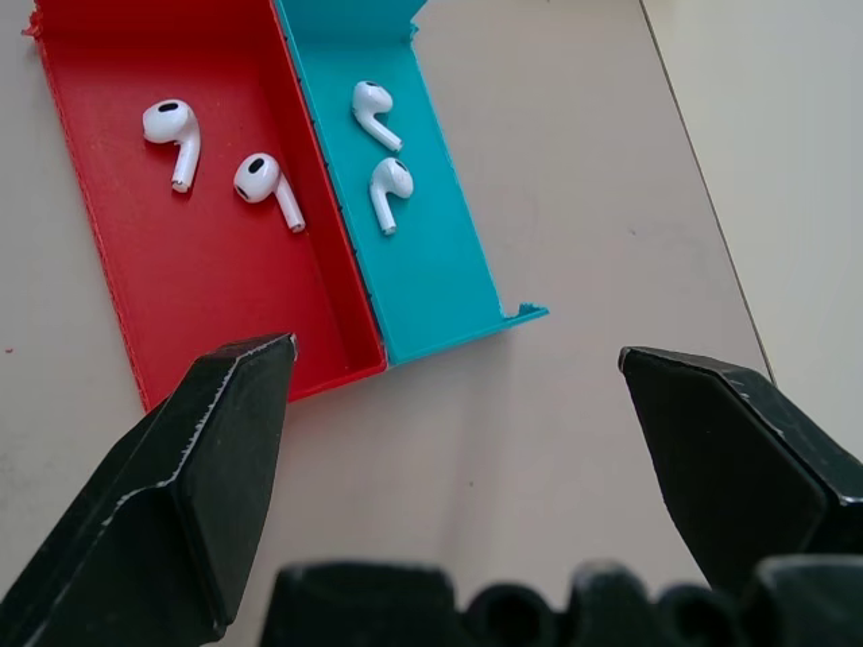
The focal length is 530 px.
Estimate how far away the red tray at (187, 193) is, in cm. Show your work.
True span ≈ 7.9 cm
Endpoints: (90, 224), (319, 152)
Span in the image = √((319 − 90)² + (224 − 152)²) = 240 px
Depth = focal length × true span / span in the image = 530 × 7.9 / 240 = 17.4 cm
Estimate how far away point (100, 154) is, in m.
0.179
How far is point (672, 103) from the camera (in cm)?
34.2
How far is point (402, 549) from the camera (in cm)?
19.6
